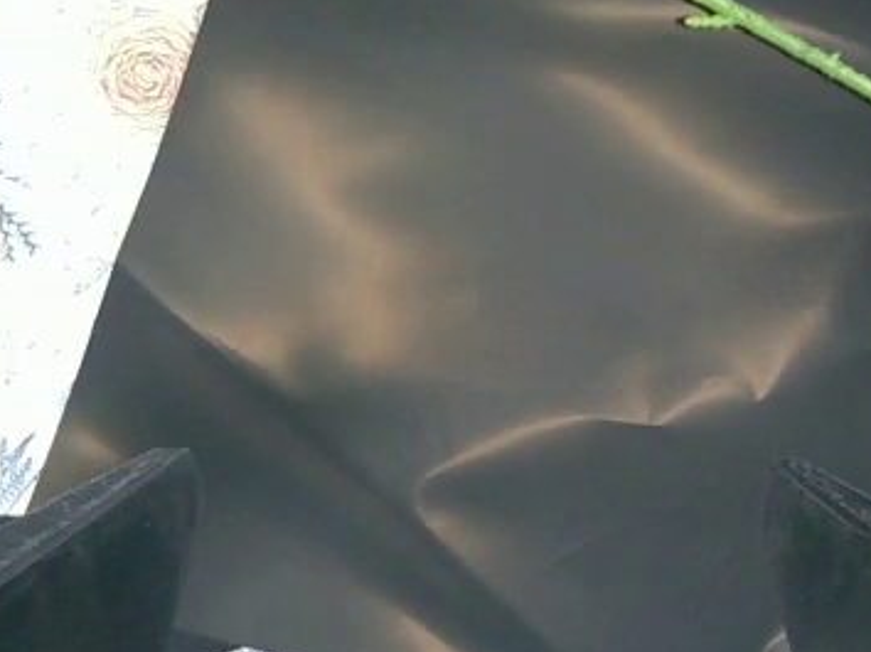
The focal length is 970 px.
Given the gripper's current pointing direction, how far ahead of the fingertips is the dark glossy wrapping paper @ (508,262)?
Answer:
Around 128 millimeters.
